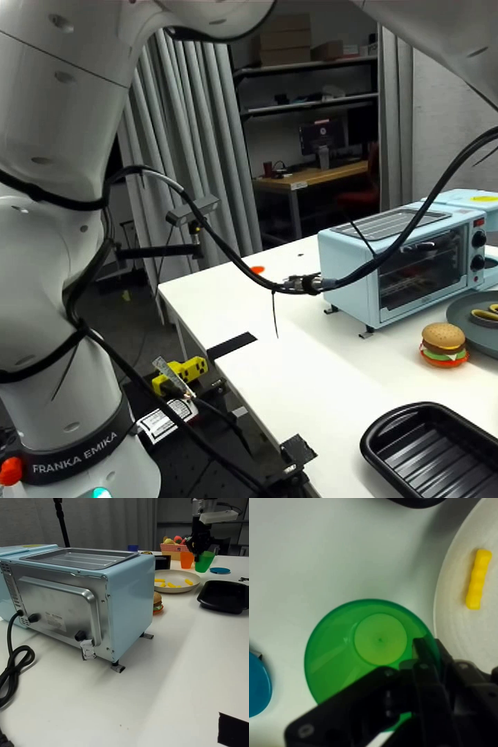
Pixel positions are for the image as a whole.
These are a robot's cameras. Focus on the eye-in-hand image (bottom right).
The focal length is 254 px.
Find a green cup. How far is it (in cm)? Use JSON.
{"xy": [337, 653], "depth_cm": 18.7}
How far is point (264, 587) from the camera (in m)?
0.249
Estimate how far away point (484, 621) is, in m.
0.248
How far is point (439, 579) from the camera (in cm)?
21.5
